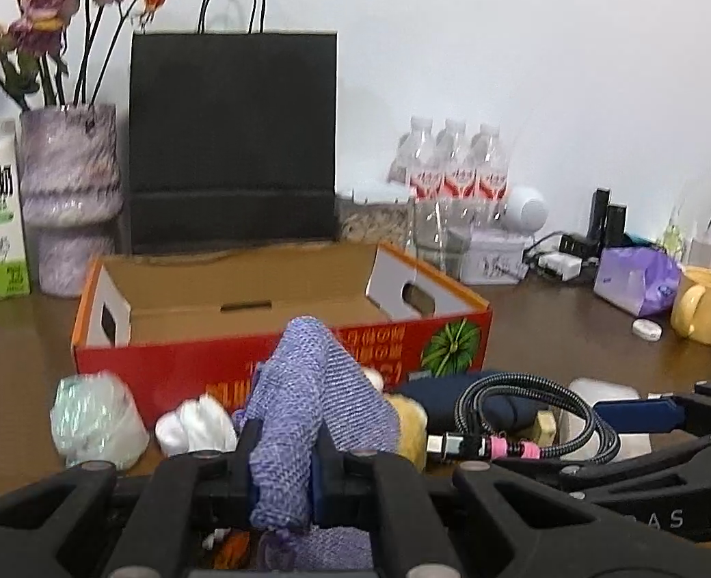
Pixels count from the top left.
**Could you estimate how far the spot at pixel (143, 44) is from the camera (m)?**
I'd estimate 0.524 metres.

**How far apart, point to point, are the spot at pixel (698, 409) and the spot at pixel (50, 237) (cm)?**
I get 66.7 centimetres.

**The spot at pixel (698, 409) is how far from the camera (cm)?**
21.6 centimetres from the camera.

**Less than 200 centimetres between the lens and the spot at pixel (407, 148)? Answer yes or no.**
yes

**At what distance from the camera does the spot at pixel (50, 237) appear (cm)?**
The spot at pixel (50, 237) sits about 55.6 centimetres away.

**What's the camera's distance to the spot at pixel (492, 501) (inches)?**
Somewhere near 3.2 inches.

